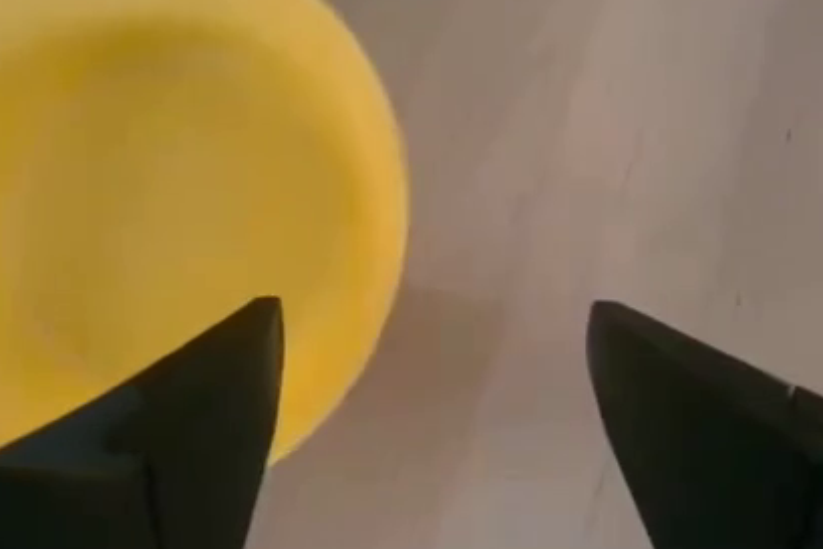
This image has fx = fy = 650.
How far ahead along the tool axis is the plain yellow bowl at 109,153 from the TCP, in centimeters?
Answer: It's 3.9 centimeters.
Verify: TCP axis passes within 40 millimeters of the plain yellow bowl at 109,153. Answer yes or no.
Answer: No.
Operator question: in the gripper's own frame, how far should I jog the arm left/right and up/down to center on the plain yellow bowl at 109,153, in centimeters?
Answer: Shift 6.6 centimeters to the left and 2.3 centimeters up.
